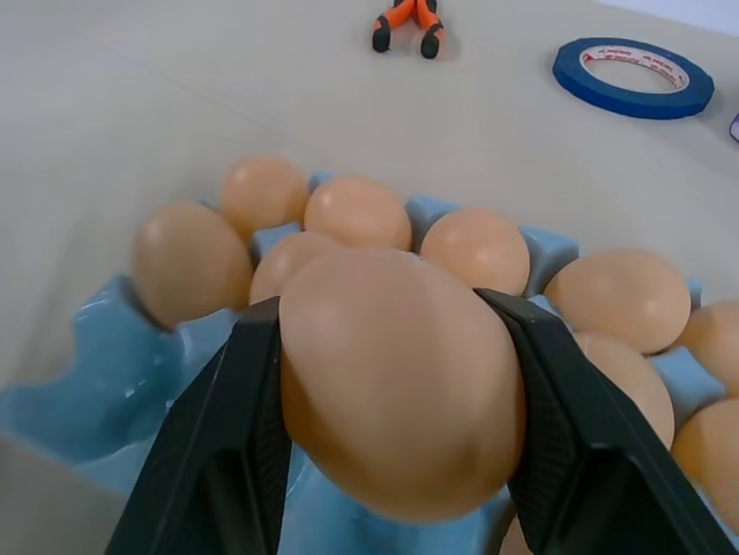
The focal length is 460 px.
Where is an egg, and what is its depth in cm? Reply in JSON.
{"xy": [404, 386], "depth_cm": 6.7}
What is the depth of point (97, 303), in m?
0.15
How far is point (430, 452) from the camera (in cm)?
6.6
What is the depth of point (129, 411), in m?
0.14
